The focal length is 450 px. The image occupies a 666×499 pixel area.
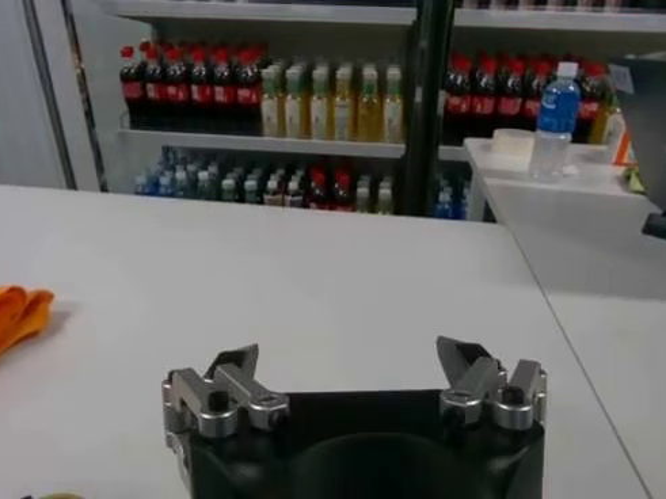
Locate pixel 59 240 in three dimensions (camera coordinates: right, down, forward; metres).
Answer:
(-0.340, -0.011, 0.560)

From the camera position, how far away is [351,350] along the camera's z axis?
0.386 metres

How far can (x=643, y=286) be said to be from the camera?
1.625ft

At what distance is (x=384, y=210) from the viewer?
1.396 metres

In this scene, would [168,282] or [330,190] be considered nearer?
[168,282]

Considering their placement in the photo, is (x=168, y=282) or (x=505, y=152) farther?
(x=505, y=152)

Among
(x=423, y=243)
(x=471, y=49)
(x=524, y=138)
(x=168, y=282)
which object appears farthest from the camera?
(x=471, y=49)

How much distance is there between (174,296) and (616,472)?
39.6 centimetres

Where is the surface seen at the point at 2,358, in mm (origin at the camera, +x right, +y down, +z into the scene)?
(-272, 90, 369)

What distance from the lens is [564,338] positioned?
1.334 ft

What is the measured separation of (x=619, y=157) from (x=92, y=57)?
6.336 feet

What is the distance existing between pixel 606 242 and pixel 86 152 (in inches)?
84.08

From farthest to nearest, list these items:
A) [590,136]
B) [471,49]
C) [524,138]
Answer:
1. [471,49]
2. [590,136]
3. [524,138]

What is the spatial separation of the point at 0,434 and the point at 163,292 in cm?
18.7

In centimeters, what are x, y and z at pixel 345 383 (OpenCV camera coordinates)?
(1.0, 10.5, 35.1)

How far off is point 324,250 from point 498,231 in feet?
0.809

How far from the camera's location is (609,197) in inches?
30.04

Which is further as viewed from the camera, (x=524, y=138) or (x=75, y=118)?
(x=75, y=118)

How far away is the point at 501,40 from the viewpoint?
138.5 cm

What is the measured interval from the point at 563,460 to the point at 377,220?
0.399 meters

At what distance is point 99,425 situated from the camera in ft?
1.015

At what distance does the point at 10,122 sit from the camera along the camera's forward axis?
2.046 meters

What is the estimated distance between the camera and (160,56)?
1342mm
